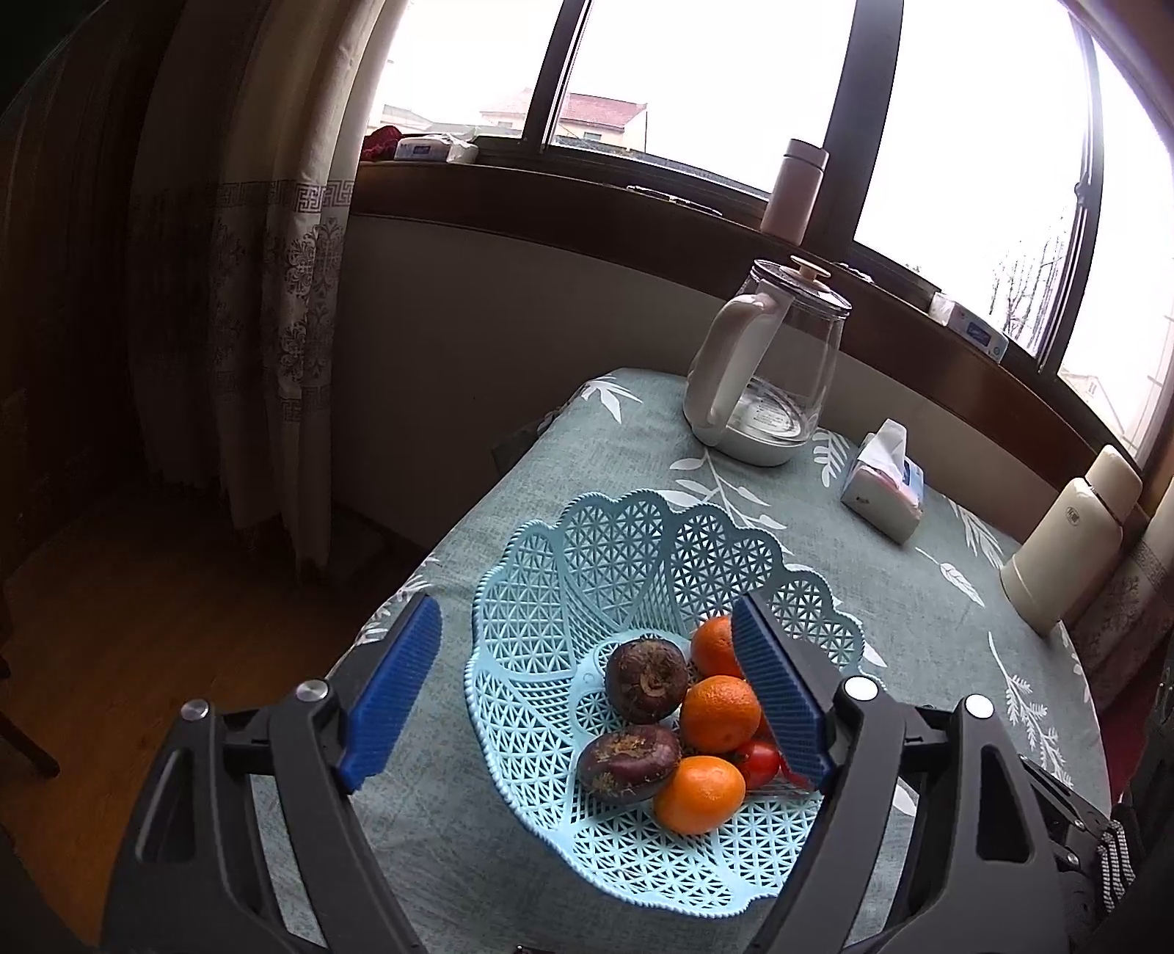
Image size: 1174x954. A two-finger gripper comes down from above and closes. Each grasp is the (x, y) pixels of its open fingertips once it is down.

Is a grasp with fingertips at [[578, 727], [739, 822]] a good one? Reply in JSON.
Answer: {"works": true}

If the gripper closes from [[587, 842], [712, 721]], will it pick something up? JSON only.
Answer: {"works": false, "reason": "slips"}

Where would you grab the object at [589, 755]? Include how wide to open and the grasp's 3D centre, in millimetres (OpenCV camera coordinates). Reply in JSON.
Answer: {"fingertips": [[561, 751], [743, 807]], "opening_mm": 89, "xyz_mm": [32, 131, 161]}

